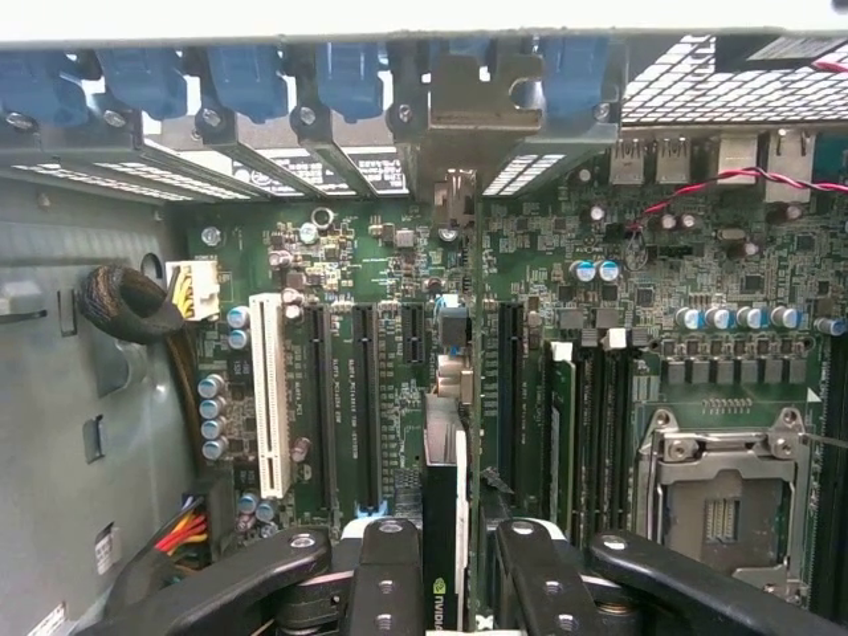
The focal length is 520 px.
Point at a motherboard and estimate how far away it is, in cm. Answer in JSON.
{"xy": [652, 370], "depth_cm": 22.5}
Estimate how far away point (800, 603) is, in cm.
23.7
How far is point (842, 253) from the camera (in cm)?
21.8
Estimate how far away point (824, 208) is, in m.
0.216
